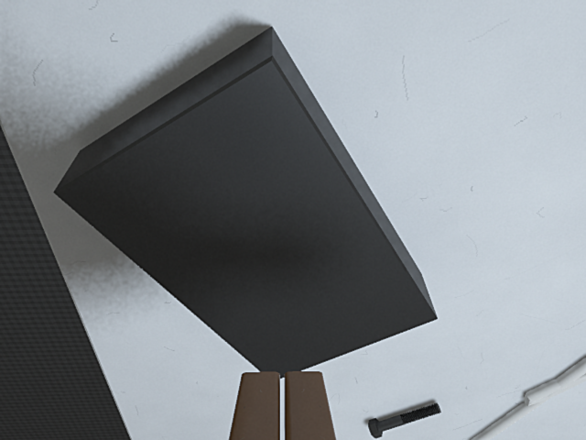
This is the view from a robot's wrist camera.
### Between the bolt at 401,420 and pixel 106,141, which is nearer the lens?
pixel 106,141

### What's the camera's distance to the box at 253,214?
roughly 5.7 inches

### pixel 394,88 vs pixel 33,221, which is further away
pixel 33,221

